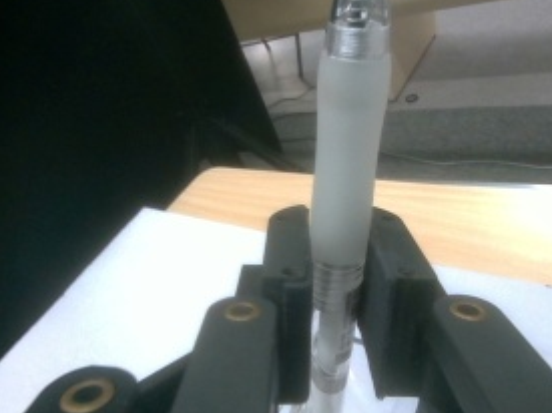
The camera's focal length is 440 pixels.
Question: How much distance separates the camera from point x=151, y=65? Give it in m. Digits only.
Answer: 1.32

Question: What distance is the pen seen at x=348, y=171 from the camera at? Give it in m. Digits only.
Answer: 0.08

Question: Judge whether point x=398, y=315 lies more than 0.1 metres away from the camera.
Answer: nope

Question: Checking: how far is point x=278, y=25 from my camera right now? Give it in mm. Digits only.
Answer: 1738

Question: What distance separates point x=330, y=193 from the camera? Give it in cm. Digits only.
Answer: 8

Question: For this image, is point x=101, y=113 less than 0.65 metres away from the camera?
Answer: nope

